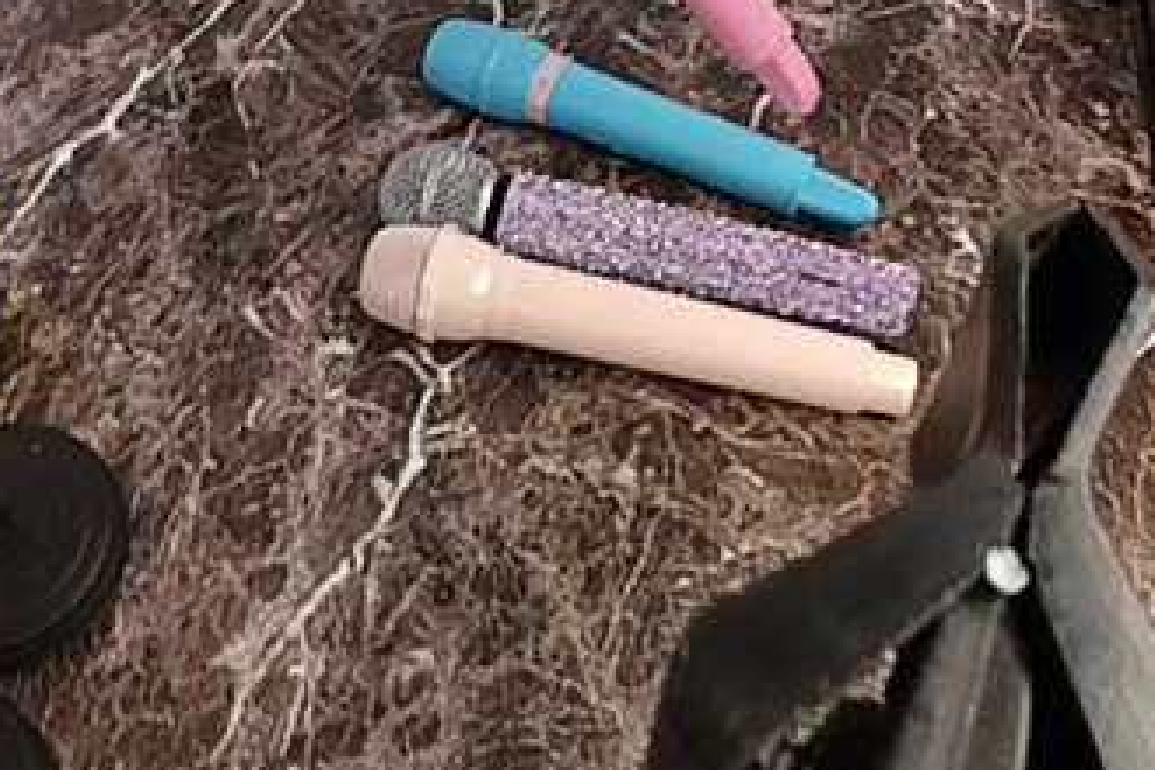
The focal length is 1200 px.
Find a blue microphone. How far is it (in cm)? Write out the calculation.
Location: (516, 78)
Edge pixels: (427, 50), (873, 196)
Size in the image = √((873 - 427)² + (196 - 50)²) = 469 px
True size ≈ 23.1 cm
Distance from the camera = focal length · true size / size in the image = 1200 · 23.1 / 469 = 59.1 cm
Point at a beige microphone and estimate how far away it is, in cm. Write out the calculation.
Location: (435, 285)
Edge pixels: (362, 270), (914, 366)
Size in the image = √((914 - 362)² + (366 - 270)²) = 560 px
True size ≈ 23.0 cm
Distance from the camera = focal length · true size / size in the image = 1200 · 23.0 / 560 = 49.3 cm
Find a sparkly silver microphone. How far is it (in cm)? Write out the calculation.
Location: (575, 225)
Edge pixels: (388, 174), (913, 311)
Size in the image = √((913 - 388)² + (311 - 174)²) = 543 px
True size ≈ 23.3 cm
Distance from the camera = focal length · true size / size in the image = 1200 · 23.3 / 543 = 51.5 cm
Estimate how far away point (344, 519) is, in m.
0.454
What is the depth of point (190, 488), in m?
0.454
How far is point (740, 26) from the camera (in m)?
0.514
